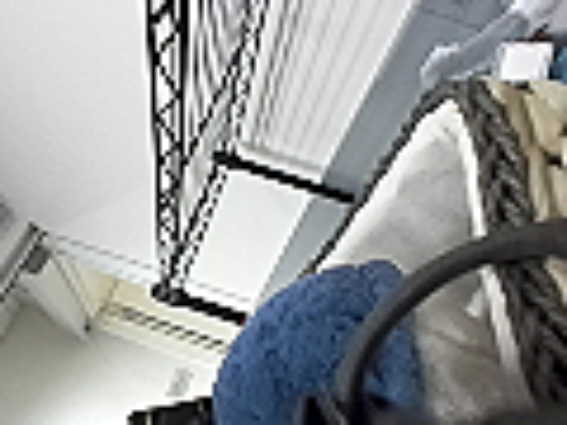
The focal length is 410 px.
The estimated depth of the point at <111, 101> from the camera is 0.90 metres.
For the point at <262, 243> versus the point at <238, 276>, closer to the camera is the point at <262, 243>.
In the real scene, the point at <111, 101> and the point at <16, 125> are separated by 0.36 metres, point to point.
